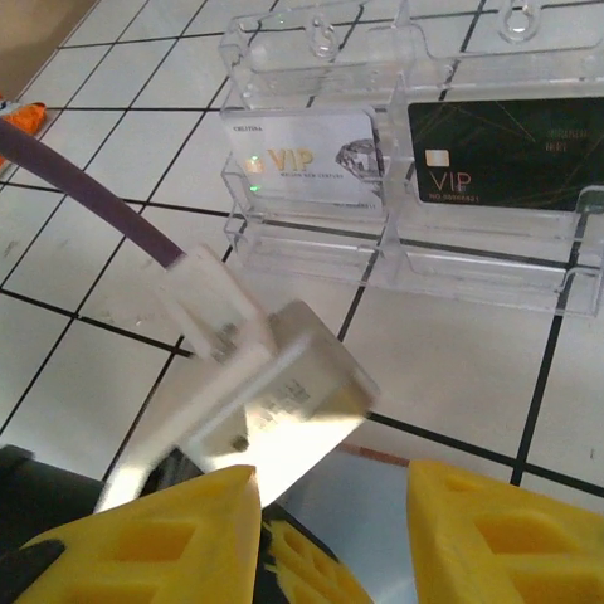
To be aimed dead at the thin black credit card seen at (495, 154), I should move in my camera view up.
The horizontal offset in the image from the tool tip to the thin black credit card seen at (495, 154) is 2.9 inches to the right.
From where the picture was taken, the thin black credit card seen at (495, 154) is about 8.6 inches away.
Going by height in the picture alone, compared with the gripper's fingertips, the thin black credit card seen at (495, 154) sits higher.
